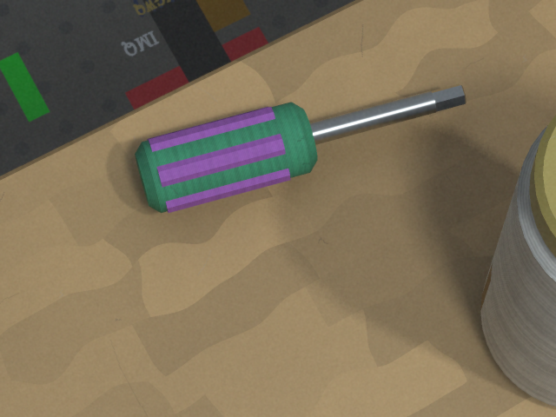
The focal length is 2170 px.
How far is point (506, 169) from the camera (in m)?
0.69
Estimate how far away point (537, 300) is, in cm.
58.4
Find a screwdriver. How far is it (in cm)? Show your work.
Location: (260, 148)
Edge pixels: (141, 180), (464, 93)
Apparent span = √((464 - 141)² + (180 - 93)²) = 335 px
Real span ≈ 10.5 cm
Depth = focal length × real span / apparent span = 2170 × 10.5 / 335 = 68.0 cm
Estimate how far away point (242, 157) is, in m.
0.67
